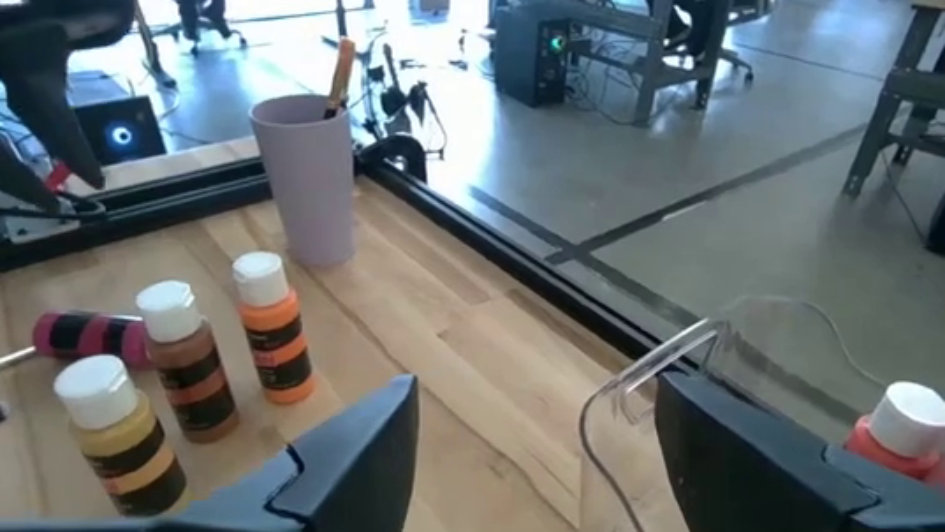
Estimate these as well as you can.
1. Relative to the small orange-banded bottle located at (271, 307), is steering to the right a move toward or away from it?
Away from
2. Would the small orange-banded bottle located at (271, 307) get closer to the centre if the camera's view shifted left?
Yes
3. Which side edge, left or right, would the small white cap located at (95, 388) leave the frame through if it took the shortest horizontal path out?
Left
